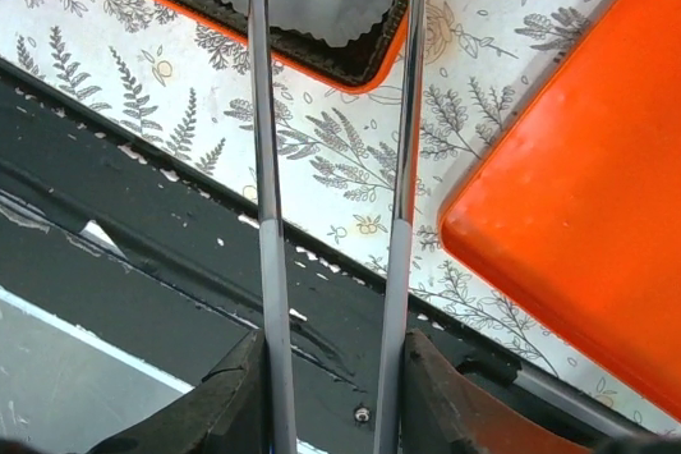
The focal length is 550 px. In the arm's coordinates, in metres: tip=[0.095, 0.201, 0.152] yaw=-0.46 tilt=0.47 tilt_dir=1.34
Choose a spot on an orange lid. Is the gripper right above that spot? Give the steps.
Orange lid: pixel (661, 212)
Where the gripper would land: (374, 190)
Error right in the picture ≈ 0.144 m
Error up in the picture ≈ -0.008 m
Picture right, in the arm's axes = (cos(yaw), sin(yaw)) = (cos(-0.46), sin(-0.46)) = (0.896, -0.444)
Picture up, in the arm's axes = (-sin(yaw), cos(yaw)) = (0.444, 0.896)
Move = error right × picture right + error up × picture up = 0.144 × (0.896, -0.444) + (-0.008) × (0.444, 0.896) = (0.125, -0.071) m
Goal = tip + move = (0.095, 0.201) + (0.125, -0.071) = (0.220, 0.130) m
Distance to move = √(0.125² + (-0.071)²) = 0.144 m
Lined up (within 0.02 m)? 0.144 ≥ 0.02, so no
